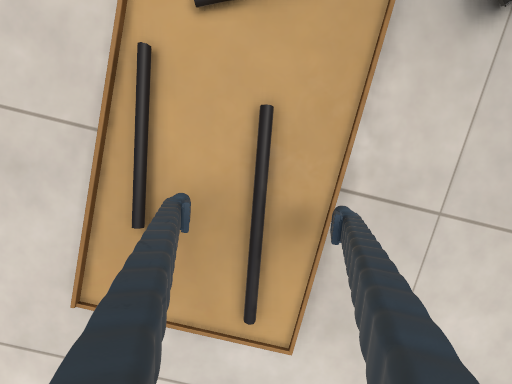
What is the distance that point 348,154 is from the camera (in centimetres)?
34.6

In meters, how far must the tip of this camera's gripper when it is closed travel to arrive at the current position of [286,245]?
0.103

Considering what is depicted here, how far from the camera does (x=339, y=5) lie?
12.93 inches

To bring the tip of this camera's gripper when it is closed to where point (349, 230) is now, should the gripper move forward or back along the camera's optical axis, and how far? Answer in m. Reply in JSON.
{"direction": "back", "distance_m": 0.094}

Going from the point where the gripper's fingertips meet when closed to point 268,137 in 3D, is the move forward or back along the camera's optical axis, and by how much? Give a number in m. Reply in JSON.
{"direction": "forward", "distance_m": 0.031}

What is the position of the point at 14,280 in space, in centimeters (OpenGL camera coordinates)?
(-45.7, -16.7, -40.9)

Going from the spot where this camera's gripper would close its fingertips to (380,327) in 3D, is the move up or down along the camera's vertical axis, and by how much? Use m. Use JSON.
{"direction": "down", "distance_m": 0.017}

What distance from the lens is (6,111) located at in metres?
0.373

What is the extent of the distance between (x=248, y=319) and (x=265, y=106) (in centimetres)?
34.8

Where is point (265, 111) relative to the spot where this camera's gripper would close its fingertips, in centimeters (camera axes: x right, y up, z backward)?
(0.8, 15.5, -2.5)

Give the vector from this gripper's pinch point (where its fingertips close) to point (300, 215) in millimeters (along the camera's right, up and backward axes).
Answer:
(69, -7, -65)

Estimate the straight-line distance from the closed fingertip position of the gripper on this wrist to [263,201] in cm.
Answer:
4.7

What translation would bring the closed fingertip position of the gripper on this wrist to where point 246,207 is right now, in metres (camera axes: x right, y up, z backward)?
(-0.023, 0.007, -0.064)

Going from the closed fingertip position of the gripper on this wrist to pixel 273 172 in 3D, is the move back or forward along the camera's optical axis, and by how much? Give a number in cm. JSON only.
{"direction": "forward", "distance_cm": 5.7}

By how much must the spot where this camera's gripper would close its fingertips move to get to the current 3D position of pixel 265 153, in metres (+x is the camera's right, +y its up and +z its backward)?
(0.008, 0.093, -0.033)

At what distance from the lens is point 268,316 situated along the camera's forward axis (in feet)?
1.273

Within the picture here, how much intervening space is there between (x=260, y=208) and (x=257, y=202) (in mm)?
11

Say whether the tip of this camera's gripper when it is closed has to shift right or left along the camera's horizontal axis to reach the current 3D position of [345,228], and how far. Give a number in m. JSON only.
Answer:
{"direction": "right", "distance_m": 0.087}

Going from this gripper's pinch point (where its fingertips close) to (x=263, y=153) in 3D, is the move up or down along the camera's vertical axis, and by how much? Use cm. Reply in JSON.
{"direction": "up", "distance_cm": 9.3}
